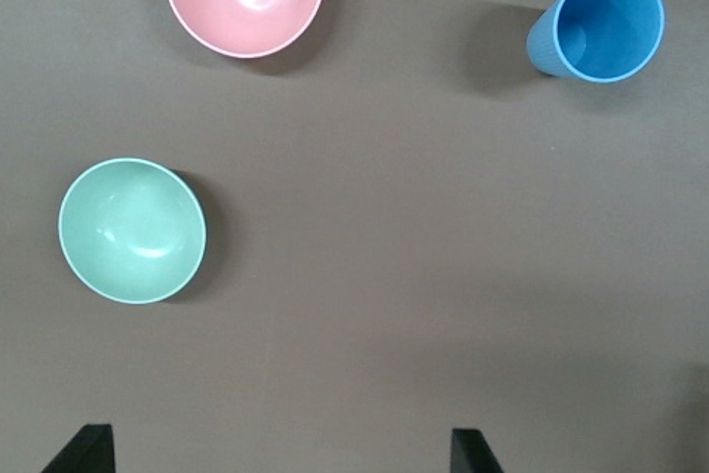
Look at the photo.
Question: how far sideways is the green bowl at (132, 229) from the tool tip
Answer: 17.7 centimetres left

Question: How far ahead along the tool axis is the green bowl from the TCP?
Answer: ~41.1 centimetres

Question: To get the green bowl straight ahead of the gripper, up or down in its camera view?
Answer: Up

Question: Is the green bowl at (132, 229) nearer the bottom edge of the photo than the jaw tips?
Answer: No

